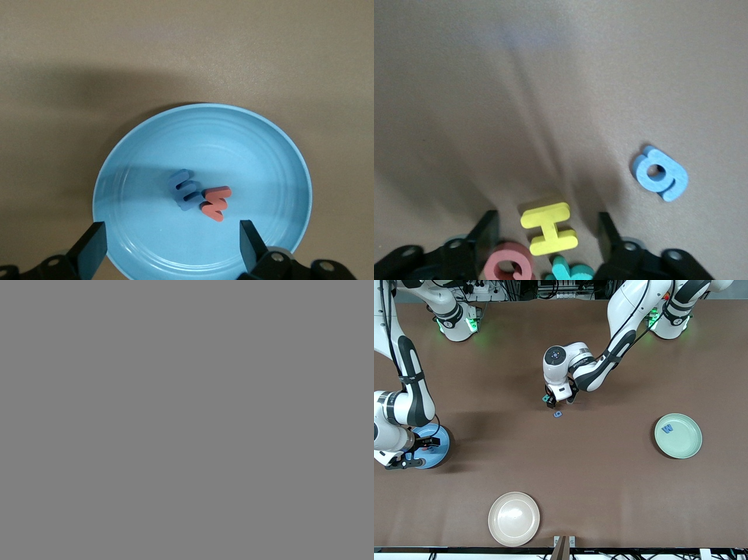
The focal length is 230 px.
Right now, the teal letter seen at [569, 271] is 3.2 centimetres from the gripper tips.
Compared with the jaws, the red letter seen at [510, 265] is off to the left.
In the wrist camera image, pointing straight at the red letter seen at [510, 265] requires the gripper to move down.
